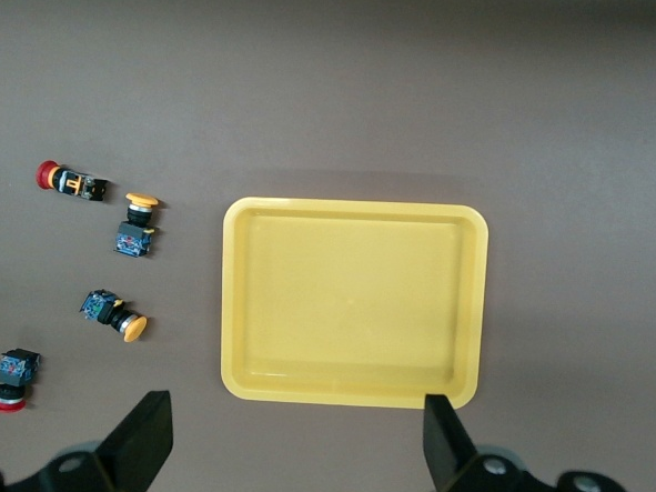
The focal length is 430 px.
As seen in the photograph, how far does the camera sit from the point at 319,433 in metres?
0.592

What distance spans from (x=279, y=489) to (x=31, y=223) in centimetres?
50.4

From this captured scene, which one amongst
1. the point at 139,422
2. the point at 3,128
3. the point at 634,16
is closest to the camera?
the point at 139,422

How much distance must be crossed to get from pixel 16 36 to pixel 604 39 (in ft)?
2.497

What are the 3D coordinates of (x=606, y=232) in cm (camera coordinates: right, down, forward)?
(36.3, -1.7, 55.2)

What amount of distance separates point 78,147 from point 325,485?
575 mm

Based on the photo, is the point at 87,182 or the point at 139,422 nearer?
the point at 139,422

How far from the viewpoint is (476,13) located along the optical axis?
539 mm

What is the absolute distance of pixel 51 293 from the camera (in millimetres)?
594

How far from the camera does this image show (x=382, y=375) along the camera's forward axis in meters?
0.580

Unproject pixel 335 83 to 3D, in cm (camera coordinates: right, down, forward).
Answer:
(1.0, -20.9, 55.4)

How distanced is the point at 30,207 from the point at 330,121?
16.72 inches

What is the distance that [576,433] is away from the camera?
57.4cm

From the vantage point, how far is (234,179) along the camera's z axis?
570 mm

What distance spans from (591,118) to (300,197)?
38.6 cm

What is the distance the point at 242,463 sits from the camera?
60.1 cm

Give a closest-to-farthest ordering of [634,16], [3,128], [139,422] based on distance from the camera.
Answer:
[139,422] → [634,16] → [3,128]

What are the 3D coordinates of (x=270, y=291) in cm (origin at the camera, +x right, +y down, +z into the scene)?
(-7.7, 6.1, 57.9)

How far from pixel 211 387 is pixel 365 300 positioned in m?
0.246

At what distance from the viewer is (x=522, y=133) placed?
0.548 metres

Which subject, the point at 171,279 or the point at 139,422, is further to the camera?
the point at 171,279

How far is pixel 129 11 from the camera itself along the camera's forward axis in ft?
1.834
